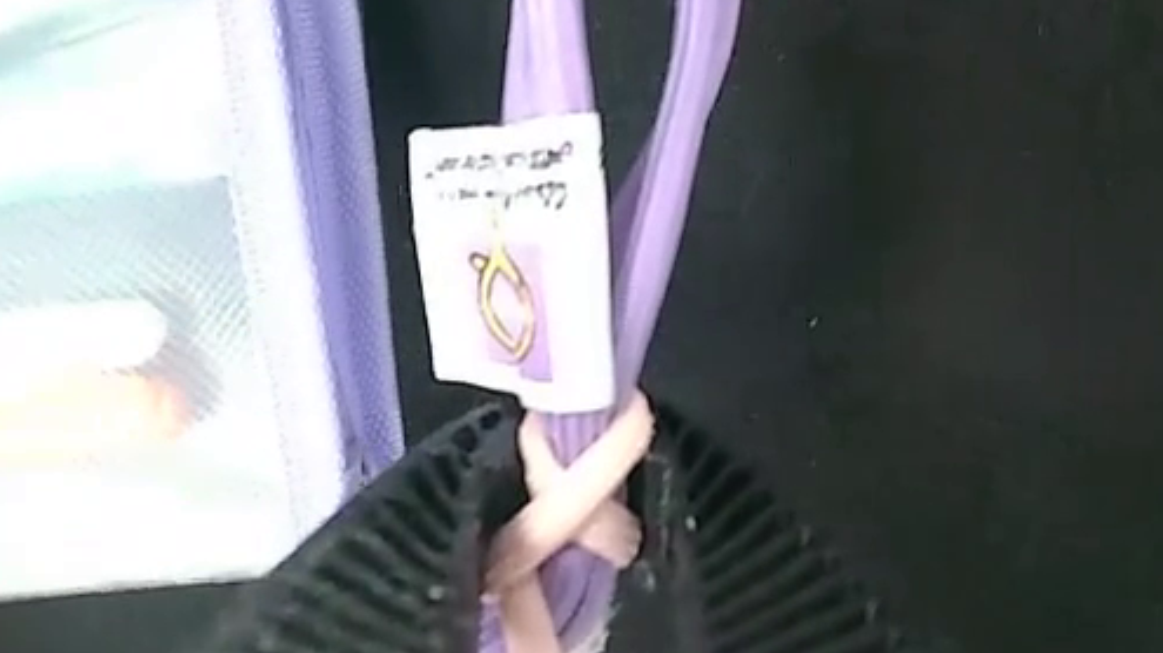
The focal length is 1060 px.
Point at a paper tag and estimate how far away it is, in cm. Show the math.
Pixel: (511, 198)
Edges: (502, 124), (526, 405)
Size in pixels = sqrt((526 - 502)**2 + (405 - 124)**2) = 282 px
Real size ~ 3.2 cm
Distance from the camera = focal length * real size / size in pixels = 1060 * 3.2 / 282 = 12.0 cm
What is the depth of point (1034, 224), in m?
0.231
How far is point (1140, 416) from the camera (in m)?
0.239
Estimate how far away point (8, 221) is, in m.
0.219
